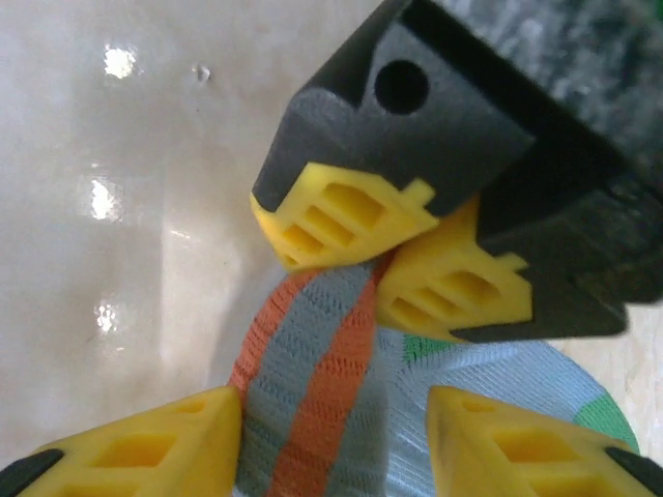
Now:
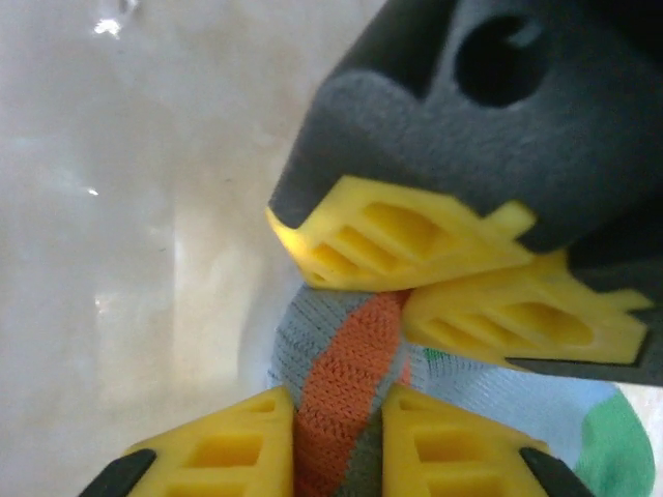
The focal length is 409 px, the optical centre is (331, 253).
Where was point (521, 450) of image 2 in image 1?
on the gripper
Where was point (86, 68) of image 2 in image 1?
[172, 123]
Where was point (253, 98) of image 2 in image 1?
hidden
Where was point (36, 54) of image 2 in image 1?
[138, 114]
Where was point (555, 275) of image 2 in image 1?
moved
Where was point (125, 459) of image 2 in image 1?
on the gripper
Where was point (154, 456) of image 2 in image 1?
on the gripper
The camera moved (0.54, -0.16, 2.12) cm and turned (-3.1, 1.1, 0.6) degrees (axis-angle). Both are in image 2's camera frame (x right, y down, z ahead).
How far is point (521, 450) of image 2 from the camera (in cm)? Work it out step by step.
Match in image 1: it moves with the camera, so can't triangulate
Depth by eye: about 6.3 cm
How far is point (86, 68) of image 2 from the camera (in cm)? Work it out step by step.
Match in image 1: (172, 123)
Lens distortion: small
Corrected for the turn = (172, 123) rotated by (3.1, -1.1, -0.6) degrees = (158, 99)
Parallax in x = 158 - 86 = 72 px
Pixels from centre = 158 - 331 = -173 px
Depth = (focal length * move right - pixels from centre * move ahead) / parallax = (409 * 0.54 - (-173) * 2.12) / 72 = (220.86 - (-366.76)) / 72 = 587.62 / 72 = 8.2 cm
